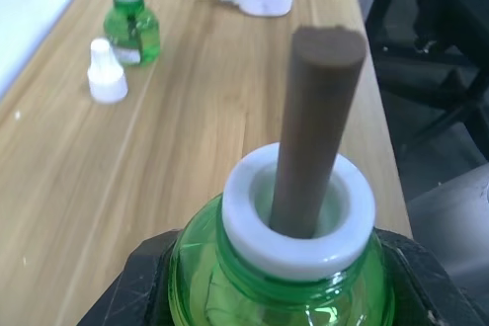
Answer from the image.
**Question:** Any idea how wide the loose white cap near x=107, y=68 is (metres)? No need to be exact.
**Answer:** roughly 0.02 m

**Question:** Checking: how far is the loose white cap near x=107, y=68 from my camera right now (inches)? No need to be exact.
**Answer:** roughly 9 in

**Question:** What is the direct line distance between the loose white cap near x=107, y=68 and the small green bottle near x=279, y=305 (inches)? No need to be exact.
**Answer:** roughly 9 in

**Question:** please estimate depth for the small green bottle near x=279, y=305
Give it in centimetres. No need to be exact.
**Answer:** roughly 7 cm

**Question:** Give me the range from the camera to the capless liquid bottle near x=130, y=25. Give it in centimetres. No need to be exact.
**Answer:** roughly 26 cm

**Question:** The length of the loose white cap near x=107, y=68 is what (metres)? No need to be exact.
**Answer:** roughly 0.04 m

